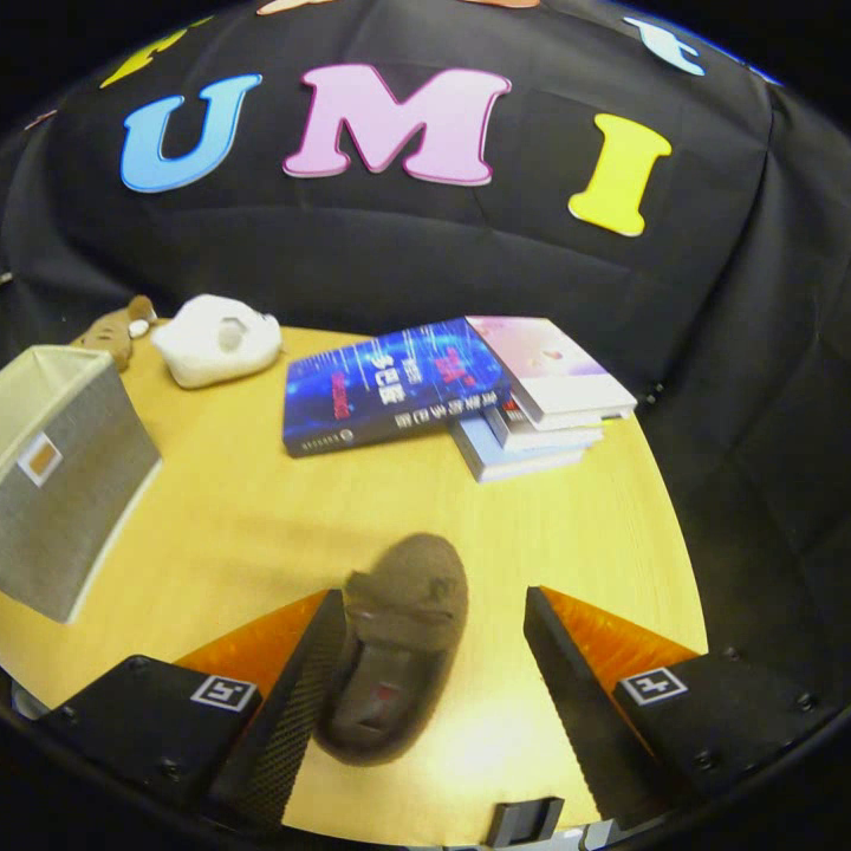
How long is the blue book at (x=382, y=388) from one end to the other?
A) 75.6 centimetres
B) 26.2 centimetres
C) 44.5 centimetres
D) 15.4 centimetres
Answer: B
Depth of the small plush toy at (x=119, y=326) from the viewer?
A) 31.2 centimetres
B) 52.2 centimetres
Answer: B
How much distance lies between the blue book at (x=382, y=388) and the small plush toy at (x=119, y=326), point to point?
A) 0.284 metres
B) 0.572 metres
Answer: B
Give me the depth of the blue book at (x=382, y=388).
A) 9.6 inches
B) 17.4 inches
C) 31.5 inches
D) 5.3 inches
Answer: B
